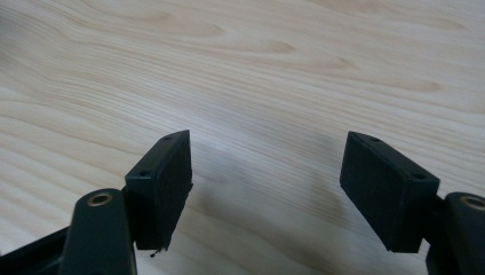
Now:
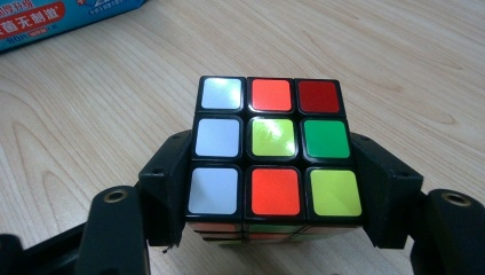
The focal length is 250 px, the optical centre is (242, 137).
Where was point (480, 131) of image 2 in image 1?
[245, 30]
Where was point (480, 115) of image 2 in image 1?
[248, 15]
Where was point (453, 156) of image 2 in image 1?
[214, 64]
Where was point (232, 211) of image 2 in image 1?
moved
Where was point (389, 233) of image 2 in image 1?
on the gripper
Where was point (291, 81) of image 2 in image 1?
moved
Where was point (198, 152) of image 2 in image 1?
moved
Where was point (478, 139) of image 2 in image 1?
[242, 39]
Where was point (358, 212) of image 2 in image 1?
moved
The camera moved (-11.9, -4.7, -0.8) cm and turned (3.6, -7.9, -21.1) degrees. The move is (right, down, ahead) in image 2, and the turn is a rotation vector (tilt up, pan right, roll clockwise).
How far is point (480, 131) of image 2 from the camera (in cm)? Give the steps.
Match in image 1: (245, 30)
Lens distortion: small
With the camera's turn undone = (245, 30) rotated by (-3.6, 7.9, 21.1) degrees = (314, 60)
Shift in x = 314 − 480 = -166 px
Pixels from centre = 314 − 242 = 72 px
Depth = (focal length × move right − pixels from centre × move ahead) ÷ shift = (250 × (-11.9) − 72 × (-0.8)) ÷ (-166) = (-2975 − (-57.6)) ÷ (-166) = -2917.4 ÷ (-166) = 17.6 cm
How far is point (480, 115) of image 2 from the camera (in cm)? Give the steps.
Match in image 1: (248, 15)
Lens distortion: small
With the camera's turn undone = (248, 15) rotated by (-3.6, 7.9, 21.1) degrees = (322, 47)
Shift in x = 322 − 480 = -158 px
Pixels from centre = 322 − 242 = 80 px
Depth = (focal length × move right − pixels from centre × move ahead) ÷ shift = (250 × (-11.9) − 80 × (-0.8)) ÷ (-158) = (-2975 − (-64)) ÷ (-158) = -2911 ÷ (-158) = 18.4 cm
